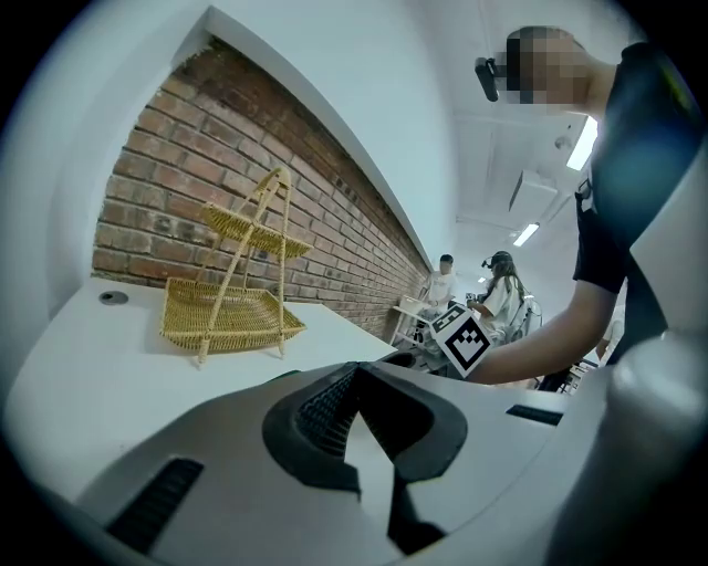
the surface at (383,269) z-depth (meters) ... 1.4
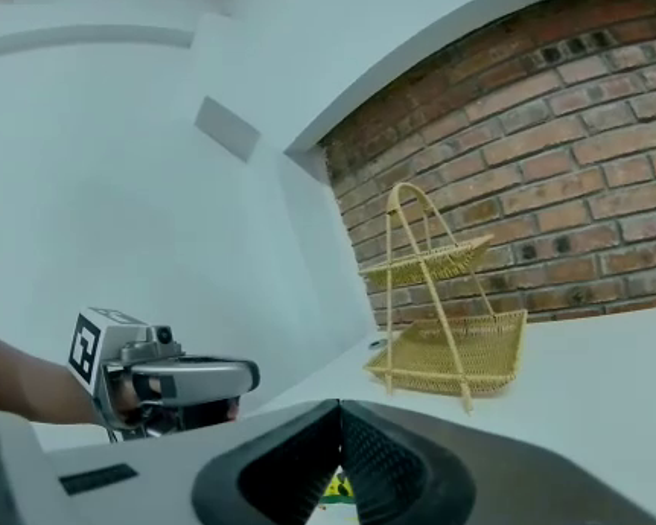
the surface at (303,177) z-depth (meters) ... 0.8
